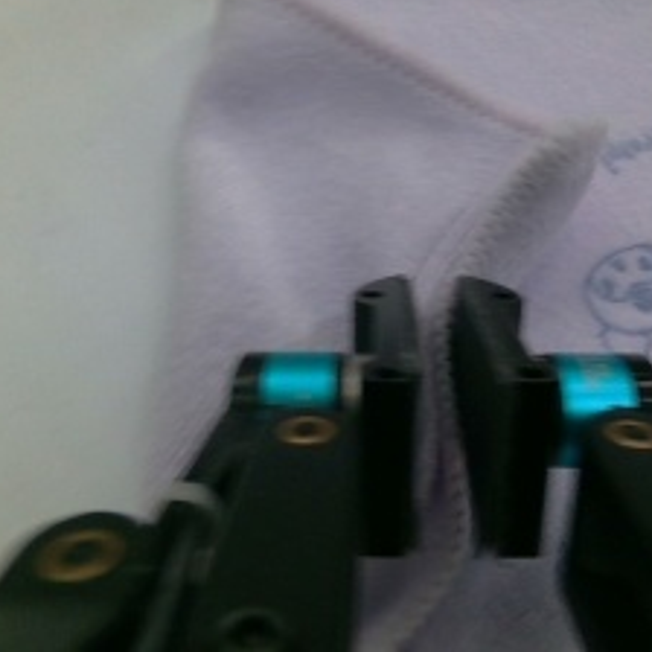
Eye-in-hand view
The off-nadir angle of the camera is 23 degrees.
